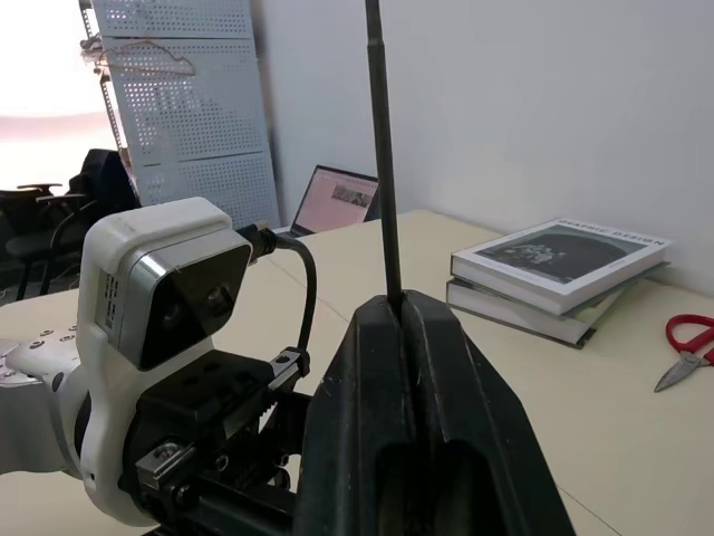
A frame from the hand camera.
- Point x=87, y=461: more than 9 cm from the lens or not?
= yes
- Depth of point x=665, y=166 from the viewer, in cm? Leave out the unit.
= 53.1
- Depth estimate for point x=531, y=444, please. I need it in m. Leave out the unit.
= 0.061
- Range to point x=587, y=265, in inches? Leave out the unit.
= 19.3
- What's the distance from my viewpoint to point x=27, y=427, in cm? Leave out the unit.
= 18.7
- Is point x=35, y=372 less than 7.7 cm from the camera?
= no
